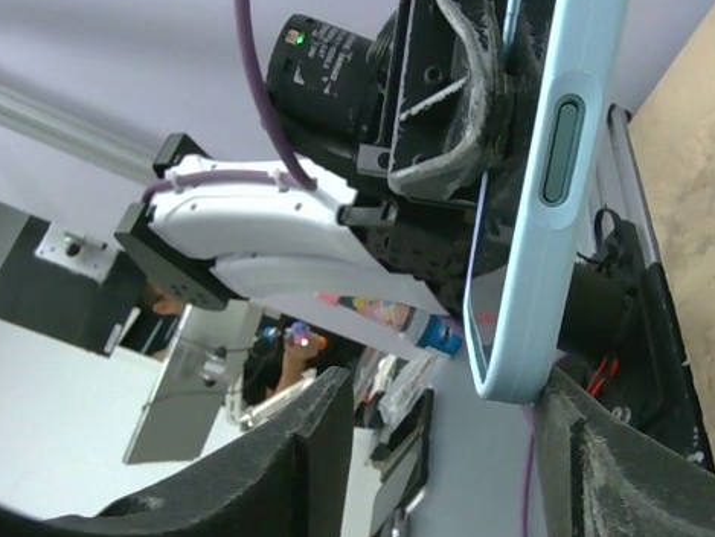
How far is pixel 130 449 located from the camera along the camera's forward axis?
1.284 metres

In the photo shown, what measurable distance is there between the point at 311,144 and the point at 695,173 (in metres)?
0.293

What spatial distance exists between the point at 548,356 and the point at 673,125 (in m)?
0.479

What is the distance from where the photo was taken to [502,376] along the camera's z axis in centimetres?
12.2

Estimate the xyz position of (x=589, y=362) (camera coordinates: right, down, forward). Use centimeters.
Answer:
(16.7, 6.7, 45.6)

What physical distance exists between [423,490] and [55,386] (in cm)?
250.3

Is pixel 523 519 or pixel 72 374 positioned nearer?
pixel 523 519

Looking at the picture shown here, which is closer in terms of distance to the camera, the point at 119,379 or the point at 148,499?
the point at 148,499

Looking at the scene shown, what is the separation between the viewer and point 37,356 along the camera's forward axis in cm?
294.1

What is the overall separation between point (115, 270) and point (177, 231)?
0.821m

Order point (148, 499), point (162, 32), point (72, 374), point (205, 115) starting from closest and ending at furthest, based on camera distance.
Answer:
1. point (148, 499)
2. point (162, 32)
3. point (205, 115)
4. point (72, 374)

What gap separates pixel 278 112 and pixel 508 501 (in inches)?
14.34

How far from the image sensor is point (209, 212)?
0.461 metres

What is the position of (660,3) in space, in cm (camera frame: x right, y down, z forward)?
(27.1, -23.7, 57.2)

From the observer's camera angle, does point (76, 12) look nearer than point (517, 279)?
No

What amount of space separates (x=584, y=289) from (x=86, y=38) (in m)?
0.576

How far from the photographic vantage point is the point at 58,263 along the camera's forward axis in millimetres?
1230

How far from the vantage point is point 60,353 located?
297.8 cm

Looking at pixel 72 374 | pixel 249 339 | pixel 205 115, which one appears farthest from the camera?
pixel 72 374

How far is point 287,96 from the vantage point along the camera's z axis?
1.027 feet

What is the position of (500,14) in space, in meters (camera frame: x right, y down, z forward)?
(0.040, -0.070, 0.183)

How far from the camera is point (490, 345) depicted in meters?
0.138

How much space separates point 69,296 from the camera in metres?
1.223
